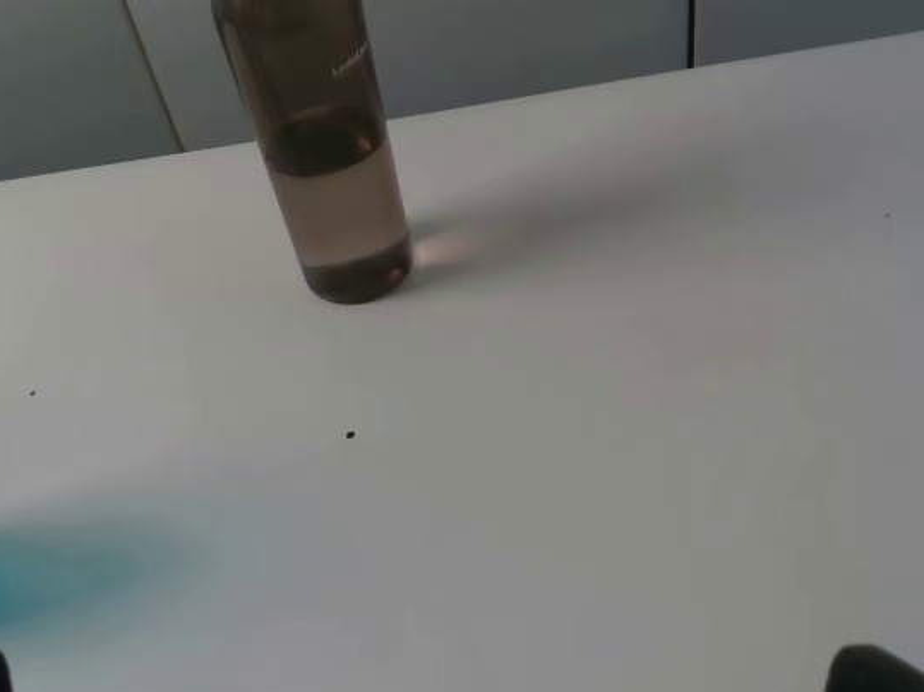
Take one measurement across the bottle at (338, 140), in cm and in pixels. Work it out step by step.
Actual span ≈ 6.3 cm
Opposite edges: (262, 156), (386, 131)
Apparent span = √((386 − 262)² + (156 − 131)²) = 126 px
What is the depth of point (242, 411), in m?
0.534
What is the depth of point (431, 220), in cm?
61.3
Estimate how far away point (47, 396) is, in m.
0.570
